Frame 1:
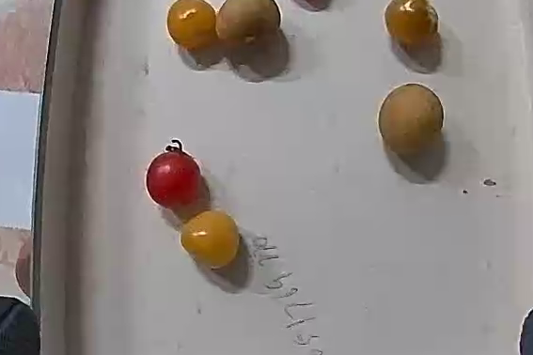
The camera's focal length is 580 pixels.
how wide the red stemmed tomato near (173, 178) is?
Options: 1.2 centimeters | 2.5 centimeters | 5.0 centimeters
2.5 centimeters
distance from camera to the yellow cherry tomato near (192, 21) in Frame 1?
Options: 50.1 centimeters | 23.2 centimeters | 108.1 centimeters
23.2 centimeters
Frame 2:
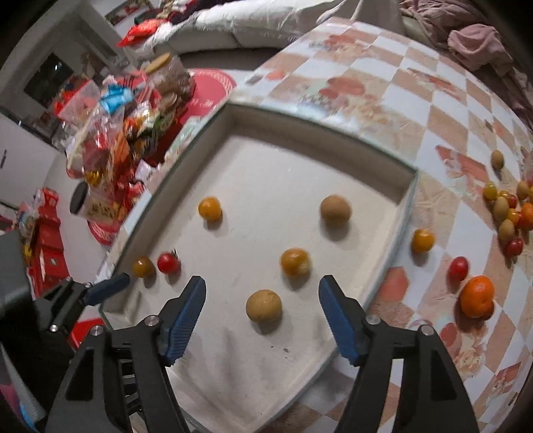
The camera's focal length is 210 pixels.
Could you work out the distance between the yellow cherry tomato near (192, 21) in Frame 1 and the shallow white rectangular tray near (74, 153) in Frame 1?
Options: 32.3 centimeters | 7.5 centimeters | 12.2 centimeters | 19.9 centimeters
7.5 centimeters
